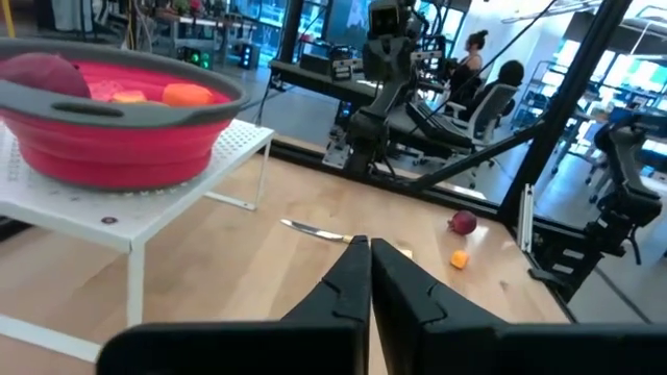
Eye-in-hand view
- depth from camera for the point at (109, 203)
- approx. 244 mm
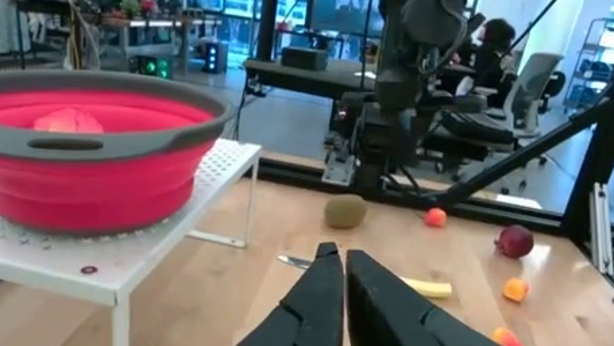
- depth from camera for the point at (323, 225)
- approx. 671 mm
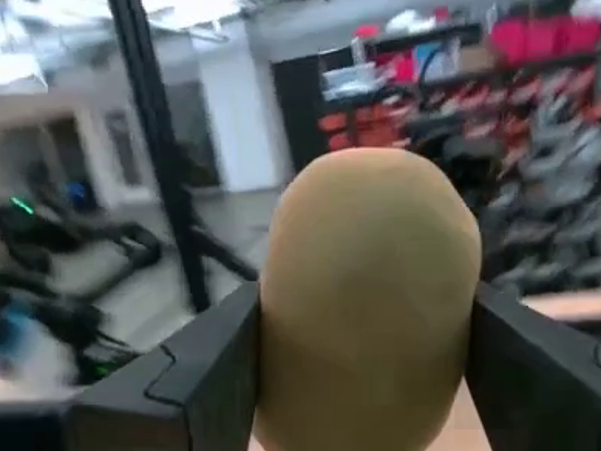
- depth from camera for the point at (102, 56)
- approx. 4509 mm
